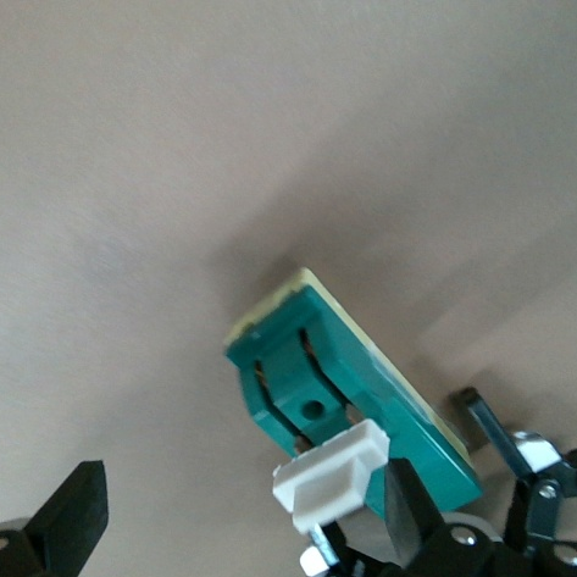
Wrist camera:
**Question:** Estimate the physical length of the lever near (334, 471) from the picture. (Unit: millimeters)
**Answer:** about 40 mm

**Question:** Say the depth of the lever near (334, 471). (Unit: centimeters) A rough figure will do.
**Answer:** about 15 cm

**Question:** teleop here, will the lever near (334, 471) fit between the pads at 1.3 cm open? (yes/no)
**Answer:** no

